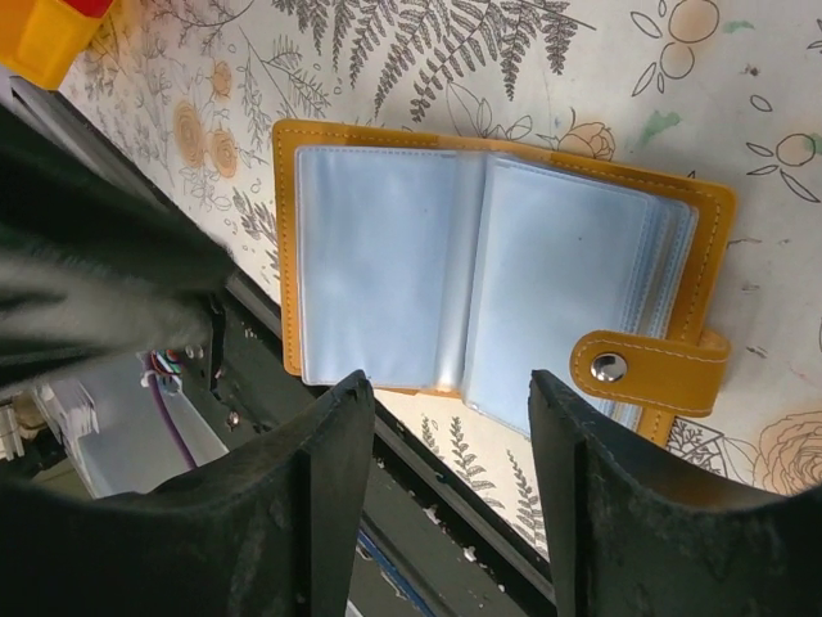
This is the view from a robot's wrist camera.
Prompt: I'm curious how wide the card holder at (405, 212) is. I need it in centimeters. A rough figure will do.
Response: 10 cm.

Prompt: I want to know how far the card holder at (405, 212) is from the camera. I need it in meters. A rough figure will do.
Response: 0.19 m.

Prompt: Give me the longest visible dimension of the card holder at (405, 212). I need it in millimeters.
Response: 146 mm.

